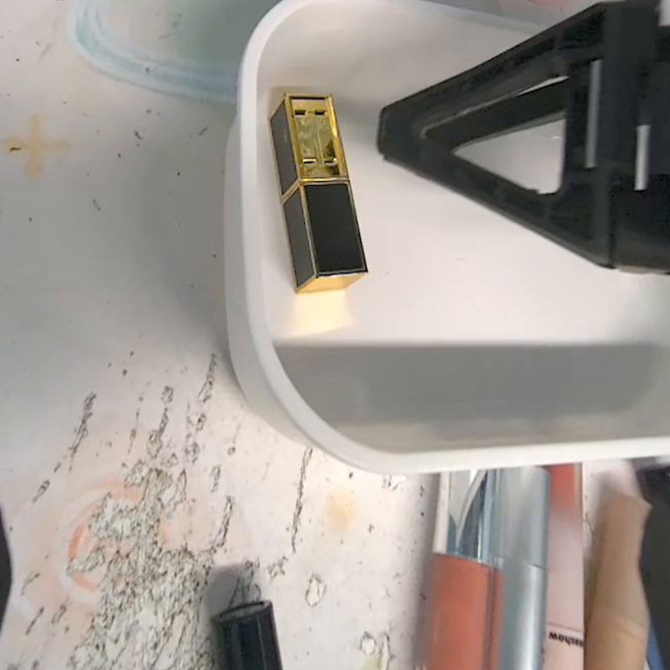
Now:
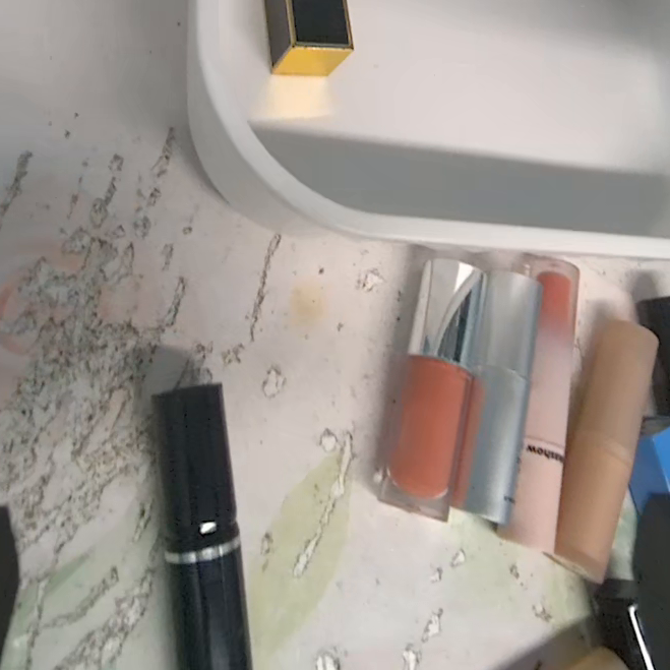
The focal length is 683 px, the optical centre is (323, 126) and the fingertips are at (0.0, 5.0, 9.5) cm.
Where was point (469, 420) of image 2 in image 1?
[494, 614]
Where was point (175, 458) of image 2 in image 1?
out of view
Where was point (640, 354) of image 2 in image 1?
[643, 527]
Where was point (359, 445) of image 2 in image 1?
[396, 645]
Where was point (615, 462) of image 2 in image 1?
[631, 640]
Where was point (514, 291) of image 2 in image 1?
[524, 479]
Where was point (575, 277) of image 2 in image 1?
[579, 466]
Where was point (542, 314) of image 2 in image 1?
[551, 501]
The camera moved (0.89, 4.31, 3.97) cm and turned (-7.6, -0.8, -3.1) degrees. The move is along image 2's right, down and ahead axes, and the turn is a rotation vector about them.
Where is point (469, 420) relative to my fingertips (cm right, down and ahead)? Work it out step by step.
Match in image 1: (494, 614)
Lens distortion: small, but non-square pixels can throw off triangulation
Estimated depth ≈ 22.2 cm
Right of the camera ≈ 4.8 cm
Down from the camera ≈ 8.9 cm
From the fingertips = (right, down, depth) - fingertips = (4.8, 8.9, 22.2) - (0.0, 5.0, 9.5) = (4.8, 3.9, 12.7) cm
Would the fingertips close on that exact spot? no
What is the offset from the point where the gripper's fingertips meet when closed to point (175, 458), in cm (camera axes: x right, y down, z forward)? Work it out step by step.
Match in image 1: out of view, so can't triangulate
Estimated depth ≈ 18.6 cm
Right of the camera ≈ -4.0 cm
Down from the camera ≈ 8.4 cm
From the fingertips = (right, down, depth) - fingertips = (-4.0, 8.4, 18.6) - (0.0, 5.0, 9.5) = (-4.0, 3.4, 9.1) cm
Would the fingertips close on that exact spot? no
